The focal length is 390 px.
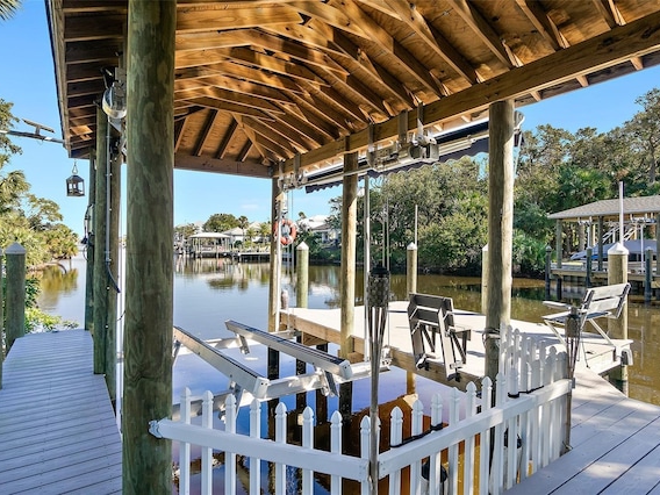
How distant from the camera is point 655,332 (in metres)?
8.85

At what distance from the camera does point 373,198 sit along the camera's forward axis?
1871 cm

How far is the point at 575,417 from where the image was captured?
9.70ft

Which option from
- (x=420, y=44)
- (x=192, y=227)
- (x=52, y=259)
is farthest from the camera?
(x=192, y=227)

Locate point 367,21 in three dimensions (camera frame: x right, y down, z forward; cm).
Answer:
(30, -177, 305)

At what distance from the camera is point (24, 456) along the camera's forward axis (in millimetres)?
2554

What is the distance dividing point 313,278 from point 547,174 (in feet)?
51.7

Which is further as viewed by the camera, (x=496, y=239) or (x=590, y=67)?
(x=496, y=239)

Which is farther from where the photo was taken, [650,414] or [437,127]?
[437,127]

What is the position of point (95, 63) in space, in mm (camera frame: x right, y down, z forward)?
(-2048, -1615, 3474)

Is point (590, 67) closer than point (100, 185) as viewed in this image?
Yes

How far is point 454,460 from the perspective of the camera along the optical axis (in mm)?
1958

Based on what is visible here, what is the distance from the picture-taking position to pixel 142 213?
1.64 m

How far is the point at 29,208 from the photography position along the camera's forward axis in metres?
28.0

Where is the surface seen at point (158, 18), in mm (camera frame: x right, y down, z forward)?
(-701, -941, 1618)

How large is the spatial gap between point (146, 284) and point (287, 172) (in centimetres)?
535

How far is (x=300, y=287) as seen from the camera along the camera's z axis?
292 inches

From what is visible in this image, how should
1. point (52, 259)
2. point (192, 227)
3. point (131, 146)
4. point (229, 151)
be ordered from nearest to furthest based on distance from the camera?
1. point (131, 146)
2. point (229, 151)
3. point (52, 259)
4. point (192, 227)

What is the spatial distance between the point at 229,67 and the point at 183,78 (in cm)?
62

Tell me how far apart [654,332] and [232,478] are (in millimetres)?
10666

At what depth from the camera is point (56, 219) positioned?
3834cm

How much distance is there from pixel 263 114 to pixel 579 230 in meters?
24.8

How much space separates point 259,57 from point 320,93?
0.91m
